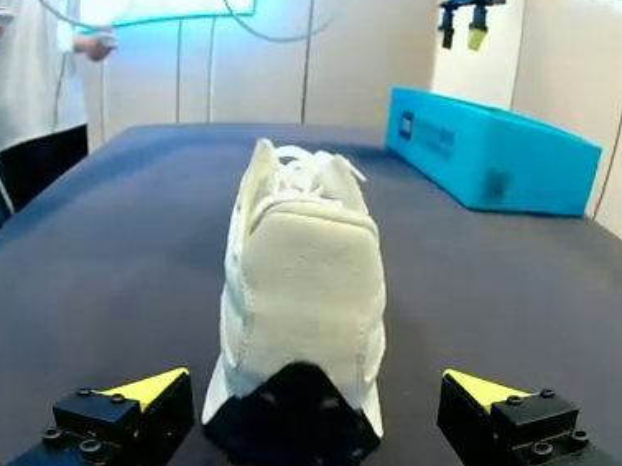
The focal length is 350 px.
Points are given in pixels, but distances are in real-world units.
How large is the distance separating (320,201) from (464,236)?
33.1 cm

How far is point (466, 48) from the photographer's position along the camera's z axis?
1.55m

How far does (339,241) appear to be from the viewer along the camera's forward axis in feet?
0.34

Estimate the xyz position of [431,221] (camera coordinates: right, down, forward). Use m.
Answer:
(0.149, -0.015, 0.412)

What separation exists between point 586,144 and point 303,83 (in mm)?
1633

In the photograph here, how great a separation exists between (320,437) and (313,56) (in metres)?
1.95

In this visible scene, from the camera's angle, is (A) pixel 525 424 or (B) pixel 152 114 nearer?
(A) pixel 525 424

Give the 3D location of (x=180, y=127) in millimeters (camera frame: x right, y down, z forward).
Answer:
(-341, -277, 833)

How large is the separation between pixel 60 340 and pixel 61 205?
10.85 inches

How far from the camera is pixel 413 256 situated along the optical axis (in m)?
0.33

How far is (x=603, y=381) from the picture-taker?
0.589 ft

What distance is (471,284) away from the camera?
0.29m

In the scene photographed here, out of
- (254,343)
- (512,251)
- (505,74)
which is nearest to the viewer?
(254,343)

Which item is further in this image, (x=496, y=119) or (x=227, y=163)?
(x=227, y=163)

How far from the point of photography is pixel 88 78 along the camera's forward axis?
5.013 ft

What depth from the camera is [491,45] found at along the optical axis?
1607 millimetres

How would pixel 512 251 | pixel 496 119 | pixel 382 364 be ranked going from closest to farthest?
pixel 382 364 < pixel 512 251 < pixel 496 119

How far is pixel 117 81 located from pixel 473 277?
198.6 centimetres

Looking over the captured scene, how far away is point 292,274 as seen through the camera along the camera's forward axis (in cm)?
10.6

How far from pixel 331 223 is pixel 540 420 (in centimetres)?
7.8

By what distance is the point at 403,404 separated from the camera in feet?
0.58

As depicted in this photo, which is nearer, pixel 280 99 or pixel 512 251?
pixel 512 251

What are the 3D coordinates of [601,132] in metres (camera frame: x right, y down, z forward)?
(1.758, -0.644, 1.496)
